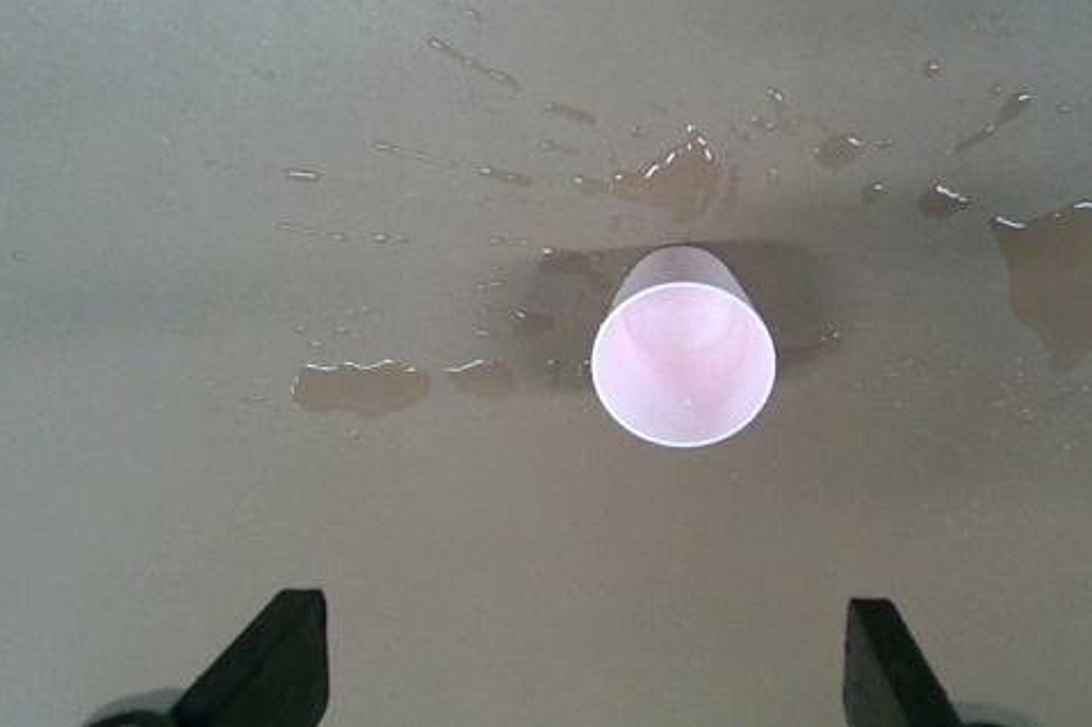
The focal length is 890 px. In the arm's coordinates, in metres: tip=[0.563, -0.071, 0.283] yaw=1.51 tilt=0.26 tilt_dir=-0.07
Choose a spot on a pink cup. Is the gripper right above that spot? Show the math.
Pink cup: pixel (664, 377)
Where the gripper would land: (621, 238)
Offset right in the image ~ 0.020 m
Offset up in the image ~ -0.060 m
Image right, in the arm's axes = (cos(yaw), sin(yaw)) = (cos(1.51), sin(1.51)) = (0.061, 0.998)
Image up, in the arm's axes = (-sin(yaw), cos(yaw)) = (-0.998, 0.061)
Move = offset right * image right + offset up * image up = 0.020 * (0.061, 0.998) + (-0.060) * (-0.998, 0.061) = (0.061, 0.016) m
Goal = tip + move = (0.563, -0.071) + (0.061, 0.016) = (0.624, -0.055) m
Distance to move = sqrt(0.061**2 + 0.016**2) = 0.063 m
Lined up (within 0.02 m)? 0.063 >= 0.02, so no
